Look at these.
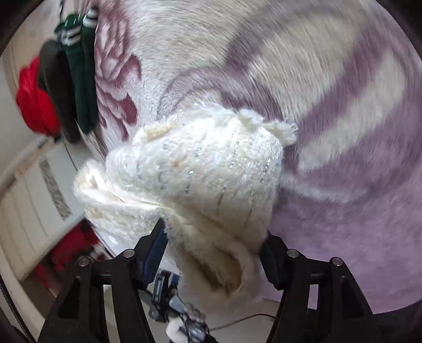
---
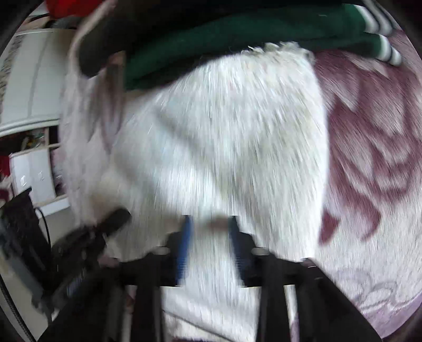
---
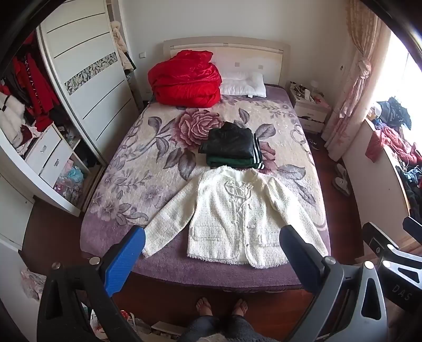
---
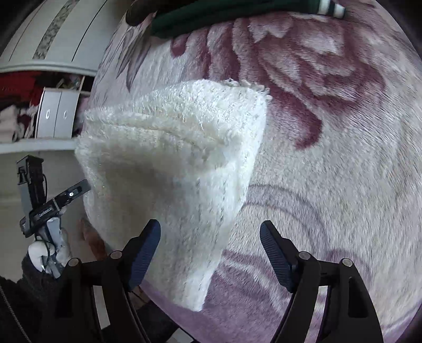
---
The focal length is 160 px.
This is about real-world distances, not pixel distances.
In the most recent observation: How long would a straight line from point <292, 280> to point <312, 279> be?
Approximately 1.1 centimeters
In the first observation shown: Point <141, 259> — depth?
Approximately 7.3 centimeters
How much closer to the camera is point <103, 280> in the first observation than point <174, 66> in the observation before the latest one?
140.4 centimeters
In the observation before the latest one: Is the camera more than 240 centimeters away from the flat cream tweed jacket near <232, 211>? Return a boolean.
False
